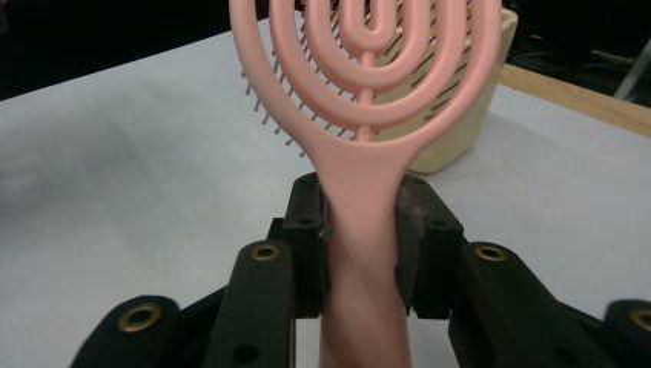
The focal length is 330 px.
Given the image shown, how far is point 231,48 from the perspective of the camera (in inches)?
18.87

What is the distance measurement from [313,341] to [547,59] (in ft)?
6.710

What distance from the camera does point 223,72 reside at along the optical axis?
0.426 meters

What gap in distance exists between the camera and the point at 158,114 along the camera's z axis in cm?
36.2

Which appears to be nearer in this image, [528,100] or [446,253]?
[446,253]

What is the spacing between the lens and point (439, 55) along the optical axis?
9.1 centimetres

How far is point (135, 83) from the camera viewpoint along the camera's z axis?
417mm

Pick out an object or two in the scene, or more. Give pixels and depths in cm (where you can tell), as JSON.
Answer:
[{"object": "cup", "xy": [462, 124]}, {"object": "brush handle", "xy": [361, 207], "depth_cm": 8.6}]

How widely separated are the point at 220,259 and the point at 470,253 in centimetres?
19.0

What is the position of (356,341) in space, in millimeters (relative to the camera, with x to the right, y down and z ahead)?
(8, 38, 81)

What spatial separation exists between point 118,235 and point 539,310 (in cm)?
27.0

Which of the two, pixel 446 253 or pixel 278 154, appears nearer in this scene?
pixel 446 253

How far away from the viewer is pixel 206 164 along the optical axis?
29.8cm

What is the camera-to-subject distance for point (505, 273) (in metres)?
0.063

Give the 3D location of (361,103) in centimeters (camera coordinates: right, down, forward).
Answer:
(1.0, -2.2, 9.0)

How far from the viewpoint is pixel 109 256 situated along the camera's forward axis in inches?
9.15

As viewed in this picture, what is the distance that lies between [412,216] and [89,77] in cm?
50.7

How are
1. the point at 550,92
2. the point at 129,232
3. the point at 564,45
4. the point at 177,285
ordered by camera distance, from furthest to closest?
1. the point at 564,45
2. the point at 550,92
3. the point at 129,232
4. the point at 177,285
